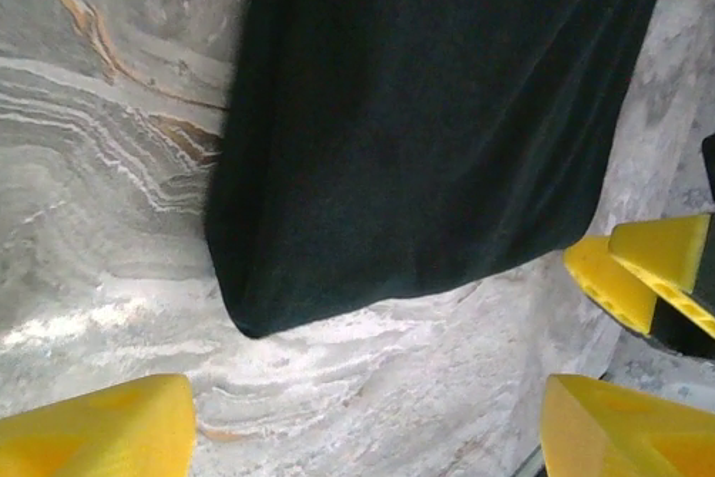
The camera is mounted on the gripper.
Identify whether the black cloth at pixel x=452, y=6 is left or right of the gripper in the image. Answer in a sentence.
Aligning the TCP with the black cloth at pixel x=452, y=6 requires a shift to the right.
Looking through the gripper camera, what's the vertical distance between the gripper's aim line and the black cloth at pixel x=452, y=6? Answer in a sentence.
To line the gripper up with the black cloth at pixel x=452, y=6 in its own frame, it must move 5.2 cm up.
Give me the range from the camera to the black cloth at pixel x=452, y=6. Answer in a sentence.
The black cloth at pixel x=452, y=6 is at a depth of 15.6 cm.
